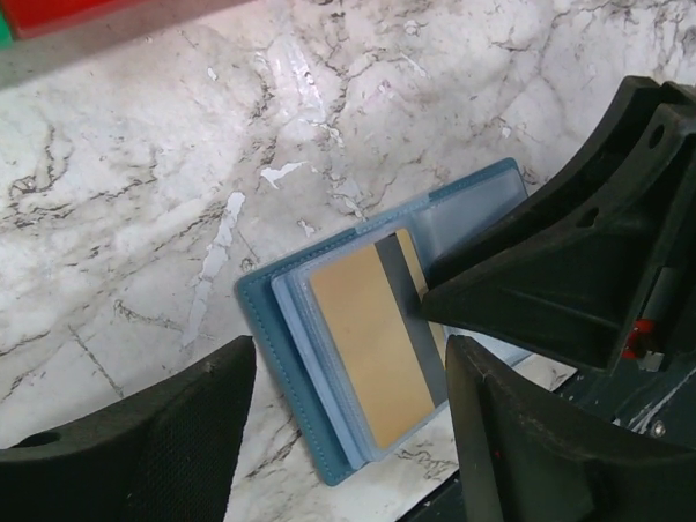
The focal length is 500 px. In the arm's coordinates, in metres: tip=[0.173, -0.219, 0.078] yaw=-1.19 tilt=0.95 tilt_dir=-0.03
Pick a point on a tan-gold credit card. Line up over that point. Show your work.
Tan-gold credit card: at (368, 288)
Going straight down, the gripper lands at: (281, 325)
Gap right in the image ≈ 0.039 m
Gap up in the image ≈ 0.014 m
Image right, in the arm's axes = (cos(yaw), sin(yaw)) = (cos(-1.19), sin(-1.19)) = (0.372, -0.928)
Image up, in the arm's axes = (-sin(yaw), cos(yaw)) = (0.928, 0.372)
Move = gap right * image right + gap up * image up = 0.039 * (0.372, -0.928) + 0.014 * (0.928, 0.372) = (0.028, -0.031) m
New position = tip + move = (0.173, -0.219) + (0.028, -0.031) = (0.201, -0.250) m
Length of the move = sqrt(0.028^2 + (-0.031)^2) = 0.042 m
Lined up to begin with (within 0.02 m)? 0.042 >= 0.02, so no
